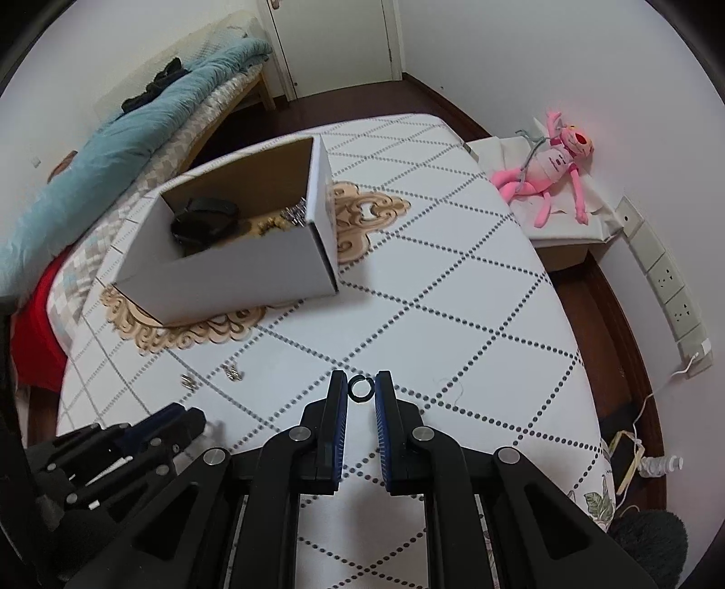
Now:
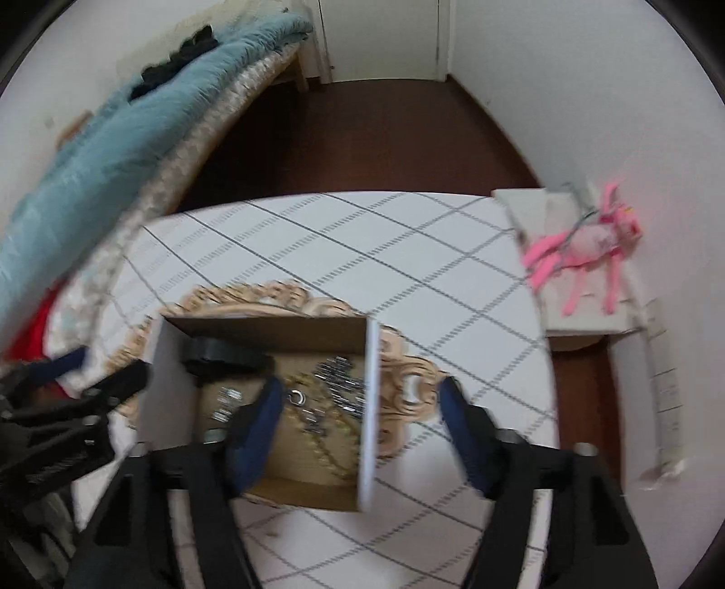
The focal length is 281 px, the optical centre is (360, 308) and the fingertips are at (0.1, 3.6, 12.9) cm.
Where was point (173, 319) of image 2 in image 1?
[166, 193]
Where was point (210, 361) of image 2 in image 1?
[193, 212]
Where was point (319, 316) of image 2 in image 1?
[275, 147]
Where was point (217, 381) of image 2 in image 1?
[200, 251]
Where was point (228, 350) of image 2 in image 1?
[209, 203]
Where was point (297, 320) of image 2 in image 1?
[255, 158]
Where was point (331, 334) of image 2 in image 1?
[290, 176]
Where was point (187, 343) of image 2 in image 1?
[174, 216]
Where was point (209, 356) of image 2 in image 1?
[193, 208]
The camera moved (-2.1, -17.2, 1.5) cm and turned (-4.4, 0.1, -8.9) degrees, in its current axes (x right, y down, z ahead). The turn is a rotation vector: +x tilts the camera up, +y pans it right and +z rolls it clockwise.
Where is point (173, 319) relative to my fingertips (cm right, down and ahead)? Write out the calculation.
In image 1: (166, 193)
Lens distortion: too large to triangulate
Estimated depth ≈ 19.3 cm
Right of the camera ≈ -15.3 cm
Down from the camera ≈ 0.9 cm
From the fingertips = (right, down, depth) - fingertips = (-15.3, 0.9, 19.3) - (0.1, 3.6, 12.9) = (-15.4, -2.7, 6.4) cm
Between the fingers? no
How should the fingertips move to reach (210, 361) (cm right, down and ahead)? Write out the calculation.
In image 1: (193, 212)
Lens distortion: too large to triangulate
Estimated depth ≈ 19.5 cm
Right of the camera ≈ -11.8 cm
Down from the camera ≈ 4.2 cm
From the fingertips = (right, down, depth) - fingertips = (-11.8, 4.2, 19.5) - (0.1, 3.6, 12.9) = (-11.9, 0.6, 6.6) cm
Between the fingers? no
